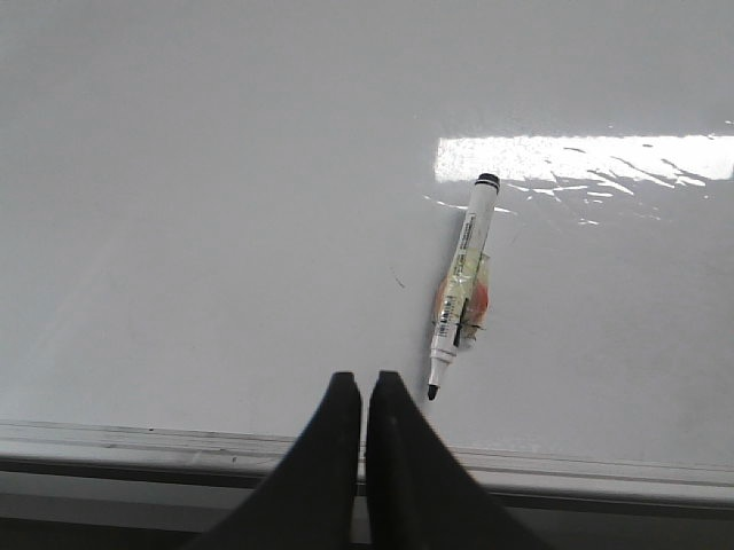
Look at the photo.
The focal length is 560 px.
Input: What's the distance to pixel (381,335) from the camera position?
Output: 329 millimetres.
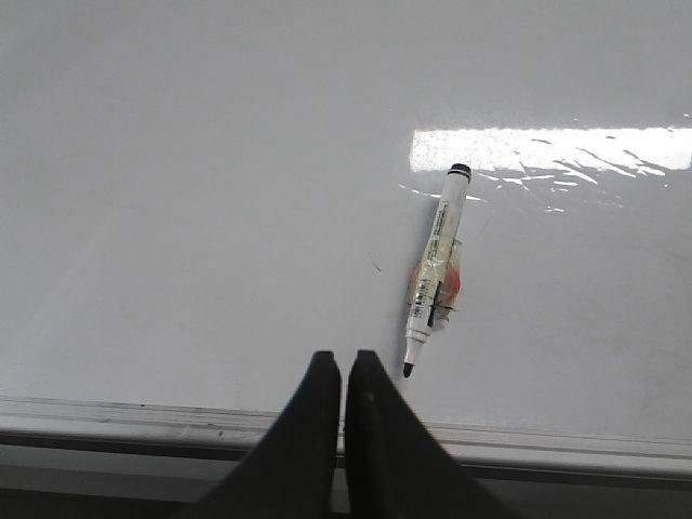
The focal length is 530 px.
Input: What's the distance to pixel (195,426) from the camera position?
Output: 301 millimetres.
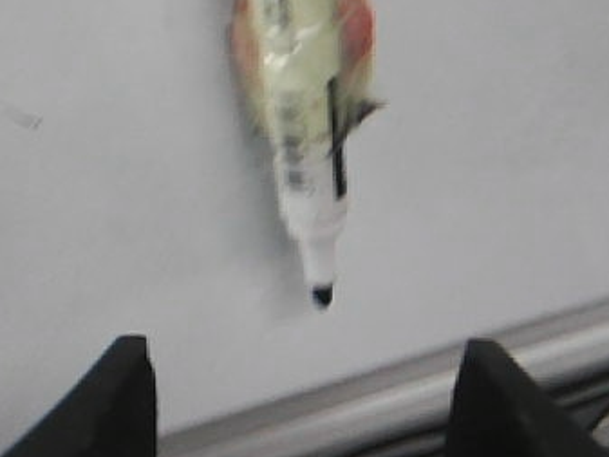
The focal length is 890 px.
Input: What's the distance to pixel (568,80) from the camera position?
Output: 203 millimetres.
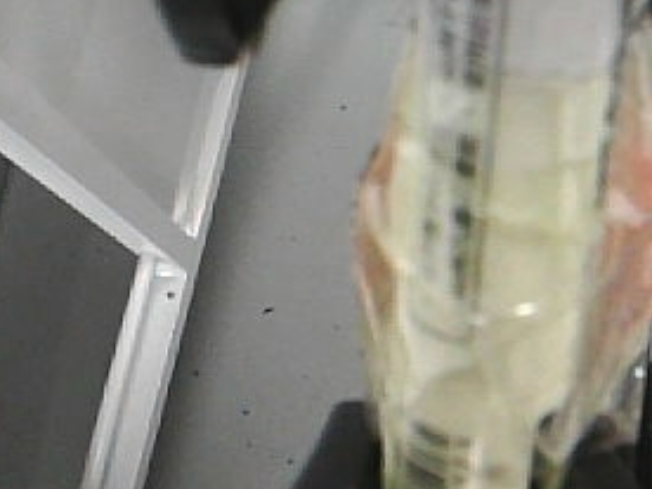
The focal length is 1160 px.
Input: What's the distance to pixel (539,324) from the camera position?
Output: 87 millimetres.
